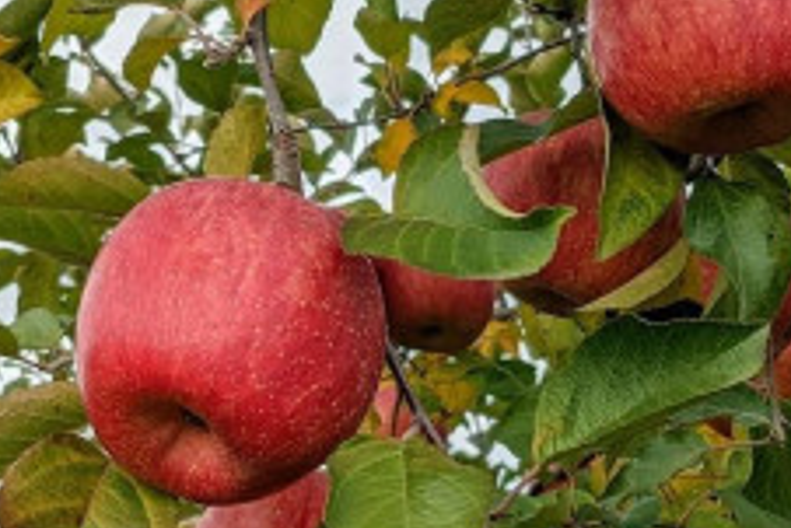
How wide must the gripper open to fit around the red apple @ (229, 340)?
a: 7.9 centimeters
b: 5.3 centimeters
c: 11.9 centimeters
a

How far back from the lens is the red apple @ (229, 340)?
a: 28.8 centimeters
b: 7.4 centimeters
c: 14.6 centimeters
d: 56.9 centimeters
d

